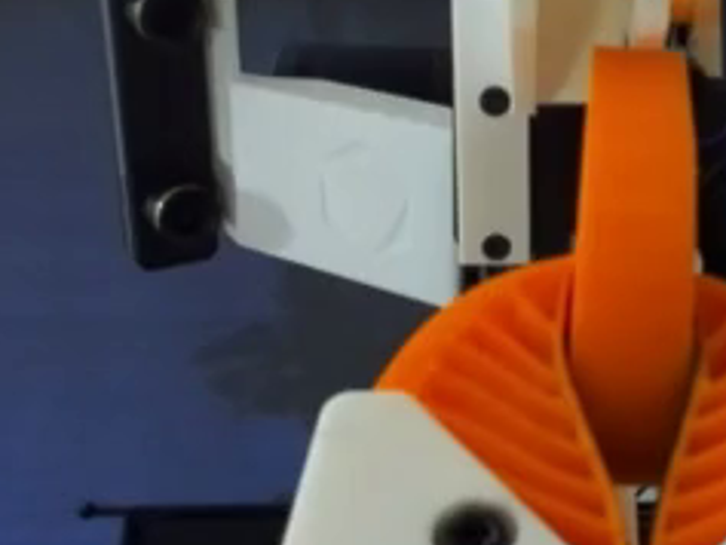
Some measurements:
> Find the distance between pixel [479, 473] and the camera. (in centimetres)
12.0 cm
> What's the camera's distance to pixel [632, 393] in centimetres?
14.0 cm
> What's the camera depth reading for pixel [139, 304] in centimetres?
252.1 cm
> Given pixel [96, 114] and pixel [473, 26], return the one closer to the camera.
Pixel [473, 26]
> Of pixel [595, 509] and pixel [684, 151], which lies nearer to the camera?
Pixel [595, 509]
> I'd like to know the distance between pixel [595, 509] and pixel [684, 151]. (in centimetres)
5.2 cm
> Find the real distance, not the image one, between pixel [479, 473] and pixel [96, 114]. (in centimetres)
269.1 cm
